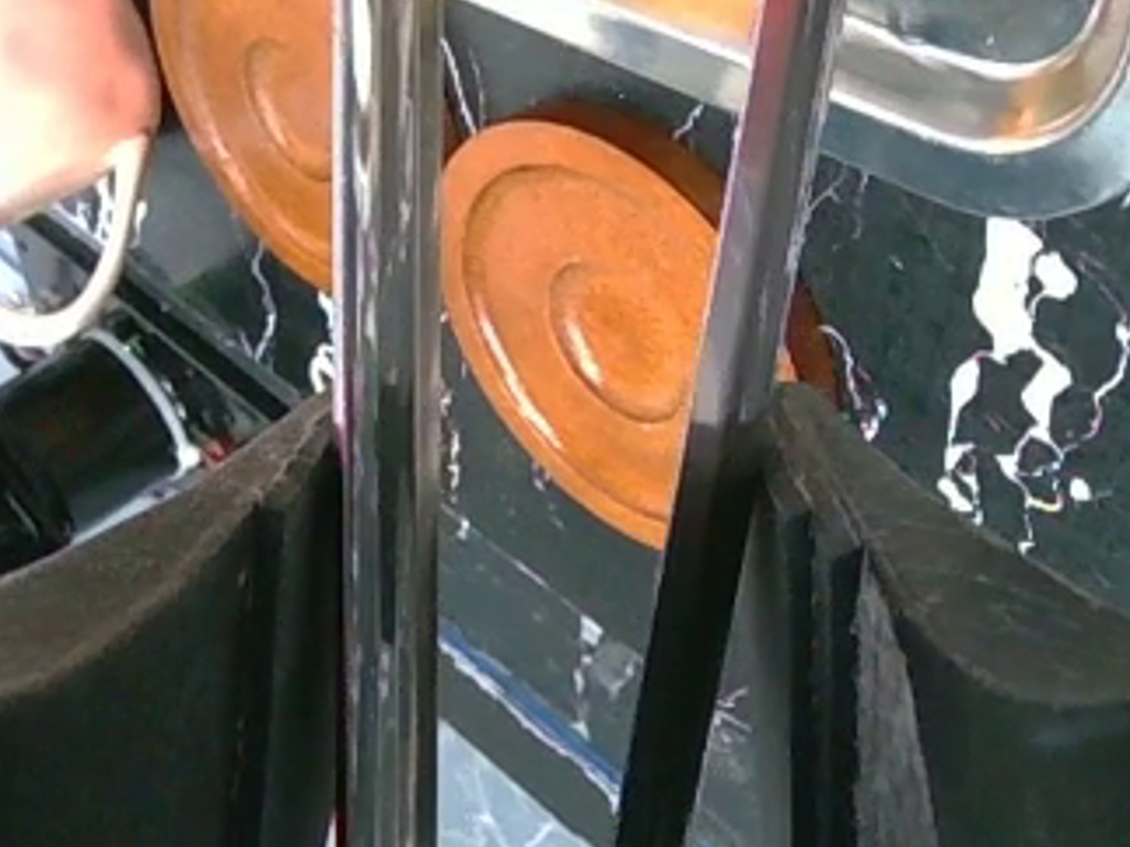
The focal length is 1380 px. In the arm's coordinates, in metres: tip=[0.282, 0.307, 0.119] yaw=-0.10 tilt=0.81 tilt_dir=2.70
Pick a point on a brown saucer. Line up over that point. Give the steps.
Brown saucer: pixel (578, 208)
Where the gripper would land: (1023, 78)
Offset right in the picture: about -0.087 m
Offset up in the picture: about -0.063 m
Picture right, in the arm's axes = (cos(yaw), sin(yaw)) = (cos(-0.10), sin(-0.10)) = (0.995, -0.100)
Picture up, in the arm's axes = (-sin(yaw), cos(yaw)) = (0.100, 0.995)
Move = offset right * picture right + offset up * picture up = -0.087 * (0.995, -0.100) + (-0.063) * (0.100, 0.995) = (-0.093, -0.054) m
New position = tip + move = (0.282, 0.307) + (-0.093, -0.054) = (0.189, 0.253) m
Distance to move = sqrt((-0.093)^2 + (-0.054)^2) = 0.108 m
Lined up before the move (within 0.02 m)? 0.108 >= 0.02, so no
